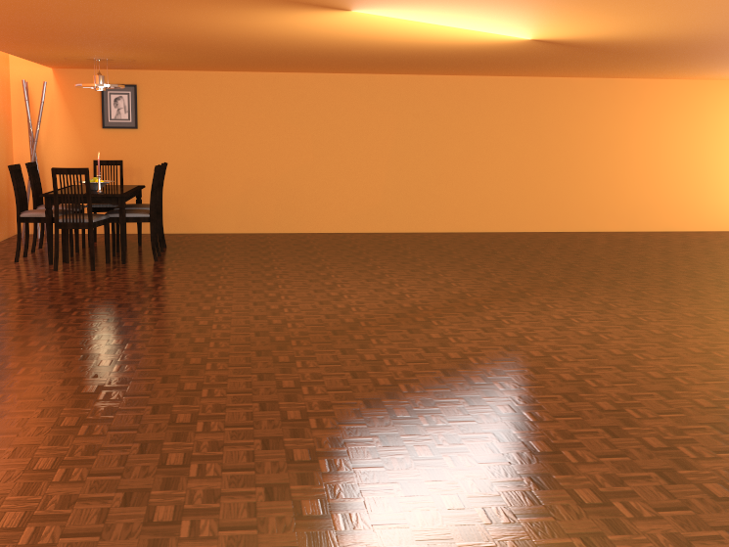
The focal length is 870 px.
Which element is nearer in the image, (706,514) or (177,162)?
(706,514)

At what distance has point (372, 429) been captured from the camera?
3219mm

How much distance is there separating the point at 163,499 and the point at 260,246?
5823 millimetres

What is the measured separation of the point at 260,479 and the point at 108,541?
56cm

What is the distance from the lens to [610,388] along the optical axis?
149 inches

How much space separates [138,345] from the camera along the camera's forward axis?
4399 mm

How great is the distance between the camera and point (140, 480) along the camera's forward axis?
8.89 ft

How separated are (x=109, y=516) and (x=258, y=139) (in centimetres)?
710

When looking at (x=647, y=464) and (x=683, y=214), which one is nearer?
(x=647, y=464)

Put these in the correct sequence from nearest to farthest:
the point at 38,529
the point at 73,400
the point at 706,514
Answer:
the point at 38,529 → the point at 706,514 → the point at 73,400

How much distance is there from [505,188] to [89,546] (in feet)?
26.0

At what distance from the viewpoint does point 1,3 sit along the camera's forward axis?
4.31 meters

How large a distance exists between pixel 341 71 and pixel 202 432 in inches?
253

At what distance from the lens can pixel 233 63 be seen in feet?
26.1

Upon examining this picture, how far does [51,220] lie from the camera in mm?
6937

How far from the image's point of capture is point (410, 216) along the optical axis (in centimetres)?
958

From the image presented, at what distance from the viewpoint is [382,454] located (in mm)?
2967

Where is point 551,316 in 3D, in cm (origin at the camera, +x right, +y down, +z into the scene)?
(112, 26, 525)

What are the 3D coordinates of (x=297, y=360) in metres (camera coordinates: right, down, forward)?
(-0.32, 0.42, 4.16)

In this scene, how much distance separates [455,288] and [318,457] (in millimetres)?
3380

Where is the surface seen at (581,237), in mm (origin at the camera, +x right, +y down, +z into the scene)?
(2327, -390, 9348)

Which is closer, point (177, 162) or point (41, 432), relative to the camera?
point (41, 432)

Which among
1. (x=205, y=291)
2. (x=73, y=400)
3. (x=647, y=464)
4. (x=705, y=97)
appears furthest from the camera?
(x=705, y=97)
